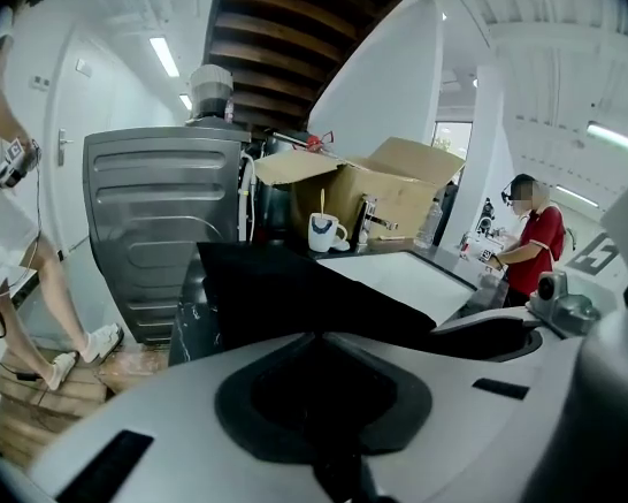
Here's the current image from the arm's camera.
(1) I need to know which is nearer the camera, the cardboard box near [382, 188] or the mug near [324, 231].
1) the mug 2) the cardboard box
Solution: 1)
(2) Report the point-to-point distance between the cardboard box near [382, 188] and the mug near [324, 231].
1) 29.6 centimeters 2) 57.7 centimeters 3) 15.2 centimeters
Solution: 1)
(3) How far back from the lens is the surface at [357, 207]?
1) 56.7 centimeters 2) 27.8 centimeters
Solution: 1)
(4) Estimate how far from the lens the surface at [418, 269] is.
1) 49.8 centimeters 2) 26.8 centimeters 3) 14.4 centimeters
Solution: 1)
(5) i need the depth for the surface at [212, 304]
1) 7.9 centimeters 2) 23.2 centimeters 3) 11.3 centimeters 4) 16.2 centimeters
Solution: 2)
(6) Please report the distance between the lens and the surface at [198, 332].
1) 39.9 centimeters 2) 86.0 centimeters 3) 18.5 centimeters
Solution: 3)
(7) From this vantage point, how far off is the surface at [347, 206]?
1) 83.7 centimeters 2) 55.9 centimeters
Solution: 2)
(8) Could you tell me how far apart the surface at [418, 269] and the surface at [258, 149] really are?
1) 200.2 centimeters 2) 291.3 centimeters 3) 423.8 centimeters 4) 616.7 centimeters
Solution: 1)
